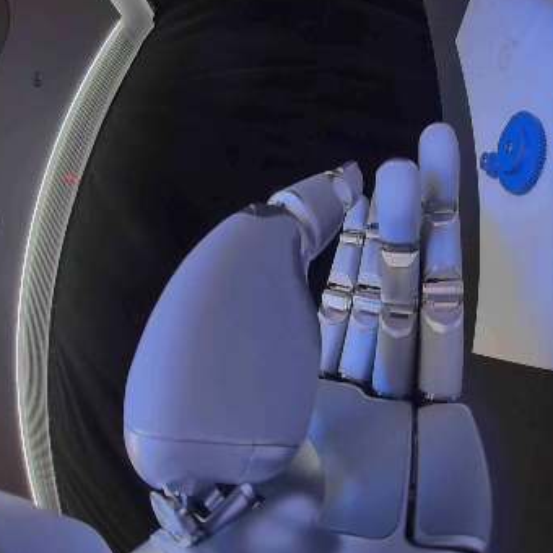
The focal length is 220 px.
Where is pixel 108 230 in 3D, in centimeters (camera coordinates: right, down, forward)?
(-76.4, -14.9, 83.4)

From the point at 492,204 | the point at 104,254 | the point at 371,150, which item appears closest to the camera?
the point at 492,204

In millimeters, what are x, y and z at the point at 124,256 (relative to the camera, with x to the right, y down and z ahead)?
(-623, -54, 791)

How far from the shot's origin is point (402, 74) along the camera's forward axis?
0.553 m

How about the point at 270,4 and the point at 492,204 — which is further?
the point at 270,4

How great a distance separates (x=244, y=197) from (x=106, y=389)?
0.903 meters

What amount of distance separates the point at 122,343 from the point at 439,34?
1226mm

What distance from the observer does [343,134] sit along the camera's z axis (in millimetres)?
600

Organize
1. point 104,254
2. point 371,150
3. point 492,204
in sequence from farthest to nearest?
point 104,254 → point 371,150 → point 492,204

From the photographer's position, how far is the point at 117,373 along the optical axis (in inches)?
30.44

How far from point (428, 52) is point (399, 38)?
0.400 ft

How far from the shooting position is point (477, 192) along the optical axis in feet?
0.631

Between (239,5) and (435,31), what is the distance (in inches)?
38.98

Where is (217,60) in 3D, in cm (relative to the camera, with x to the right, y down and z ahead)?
(-27.3, -73.3, 75.6)

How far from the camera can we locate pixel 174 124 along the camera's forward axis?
77.8cm

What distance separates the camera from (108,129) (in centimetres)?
92.9

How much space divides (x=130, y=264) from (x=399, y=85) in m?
1.120

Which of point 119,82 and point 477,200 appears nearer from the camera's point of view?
point 477,200

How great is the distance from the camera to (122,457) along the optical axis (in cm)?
73.8

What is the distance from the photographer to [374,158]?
57.2 centimetres

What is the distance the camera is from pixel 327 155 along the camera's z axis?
609mm

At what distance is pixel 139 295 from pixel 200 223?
1.119 feet

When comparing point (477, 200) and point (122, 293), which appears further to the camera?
point (122, 293)
